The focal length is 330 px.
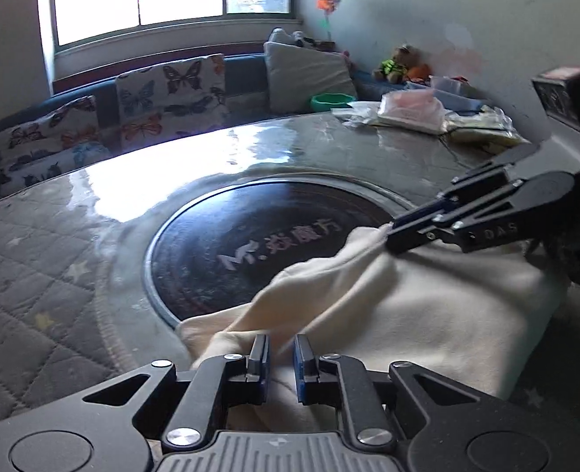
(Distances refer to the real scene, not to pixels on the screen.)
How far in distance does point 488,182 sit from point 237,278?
0.213m

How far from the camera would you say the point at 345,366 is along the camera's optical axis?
0.099 m

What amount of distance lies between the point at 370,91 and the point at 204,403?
2.192 meters

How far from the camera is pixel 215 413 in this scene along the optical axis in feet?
0.226

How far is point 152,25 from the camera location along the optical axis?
2021 millimetres

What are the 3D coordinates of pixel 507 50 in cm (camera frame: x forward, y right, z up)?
(125.6, 116.0, 101.7)

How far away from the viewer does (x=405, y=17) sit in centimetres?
171.3

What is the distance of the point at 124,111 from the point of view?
1482 mm

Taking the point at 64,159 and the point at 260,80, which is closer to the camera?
the point at 64,159

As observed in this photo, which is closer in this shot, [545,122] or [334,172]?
[334,172]

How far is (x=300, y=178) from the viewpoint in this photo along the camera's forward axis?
387mm

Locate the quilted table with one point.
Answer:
(13,288)

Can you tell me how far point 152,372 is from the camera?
85mm

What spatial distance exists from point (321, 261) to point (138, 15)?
8.940ft

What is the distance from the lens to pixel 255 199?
0.347m

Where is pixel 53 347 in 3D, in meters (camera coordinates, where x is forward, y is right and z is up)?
(0.179, -0.168, -0.076)

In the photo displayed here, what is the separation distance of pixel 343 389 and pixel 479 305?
13.4cm

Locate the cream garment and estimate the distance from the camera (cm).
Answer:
(431,306), 18.2 cm

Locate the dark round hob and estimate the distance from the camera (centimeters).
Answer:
(243, 235), 29.5 centimeters

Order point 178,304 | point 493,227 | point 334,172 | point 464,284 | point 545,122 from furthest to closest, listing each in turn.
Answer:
point 545,122
point 334,172
point 178,304
point 464,284
point 493,227
